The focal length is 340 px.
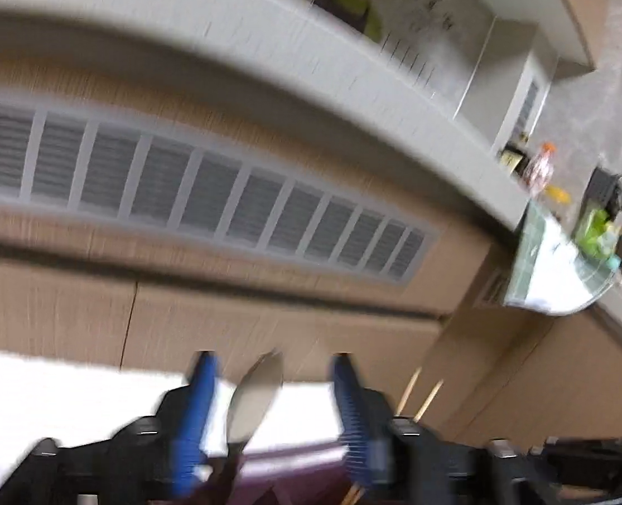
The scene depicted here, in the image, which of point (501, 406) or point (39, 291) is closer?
point (39, 291)

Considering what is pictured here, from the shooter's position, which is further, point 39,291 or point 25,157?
point 39,291

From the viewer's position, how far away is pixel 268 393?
0.417 ft

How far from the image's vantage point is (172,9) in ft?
0.464

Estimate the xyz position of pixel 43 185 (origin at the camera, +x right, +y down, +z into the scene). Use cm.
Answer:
(-17.2, -4.7, 17.1)

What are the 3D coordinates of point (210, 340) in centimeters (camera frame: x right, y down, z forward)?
(-9.3, 8.3, 30.3)

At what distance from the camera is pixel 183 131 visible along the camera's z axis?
203mm

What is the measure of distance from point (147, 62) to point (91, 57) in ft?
0.120

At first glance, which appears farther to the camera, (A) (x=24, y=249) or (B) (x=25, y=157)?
(A) (x=24, y=249)

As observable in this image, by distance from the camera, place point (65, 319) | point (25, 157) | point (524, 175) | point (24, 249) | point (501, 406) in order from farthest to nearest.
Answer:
1. point (524, 175)
2. point (501, 406)
3. point (65, 319)
4. point (24, 249)
5. point (25, 157)

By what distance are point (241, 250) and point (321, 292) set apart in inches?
4.06

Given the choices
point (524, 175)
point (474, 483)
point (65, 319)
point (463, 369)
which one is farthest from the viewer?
point (524, 175)

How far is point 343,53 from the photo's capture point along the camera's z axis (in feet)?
0.654

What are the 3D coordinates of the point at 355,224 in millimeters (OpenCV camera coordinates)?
(41, -26, 311)

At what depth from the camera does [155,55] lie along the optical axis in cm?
17.0

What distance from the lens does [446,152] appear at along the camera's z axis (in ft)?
0.936

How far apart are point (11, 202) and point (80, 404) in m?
0.172

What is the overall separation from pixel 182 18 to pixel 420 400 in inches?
27.55

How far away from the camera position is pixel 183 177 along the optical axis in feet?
0.717

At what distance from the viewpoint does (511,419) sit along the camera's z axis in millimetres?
693

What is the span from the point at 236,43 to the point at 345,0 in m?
0.760

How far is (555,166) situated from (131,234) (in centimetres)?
117.2

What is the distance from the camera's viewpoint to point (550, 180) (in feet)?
2.893
